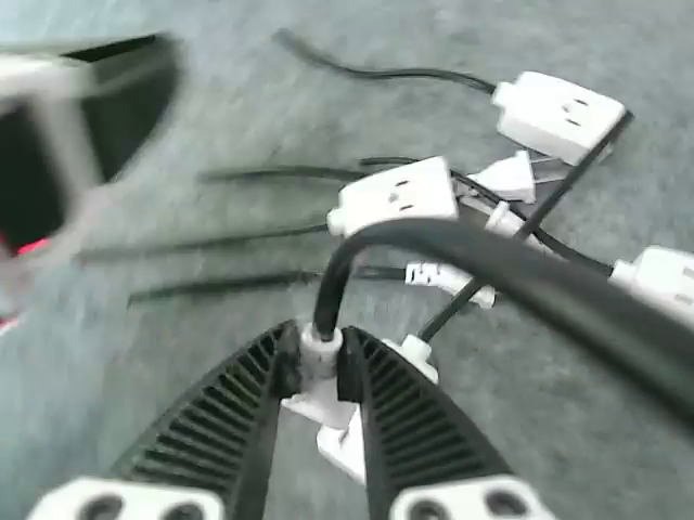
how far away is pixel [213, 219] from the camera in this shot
24.8 cm

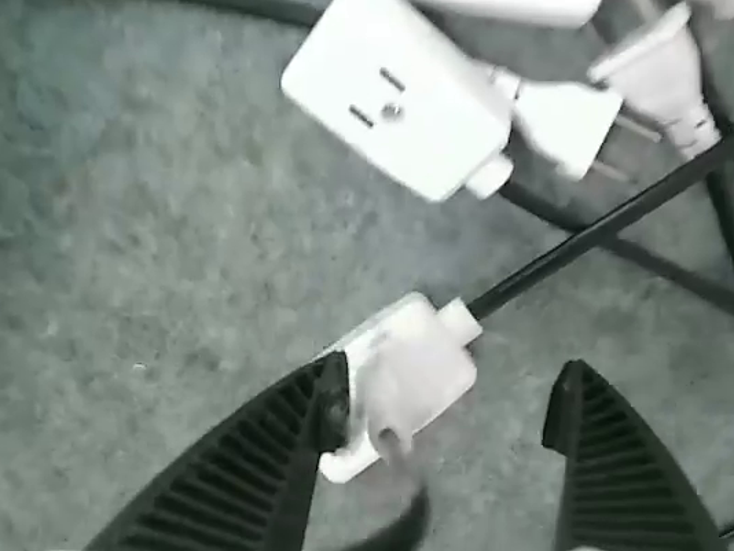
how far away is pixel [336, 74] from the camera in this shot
14.0 cm

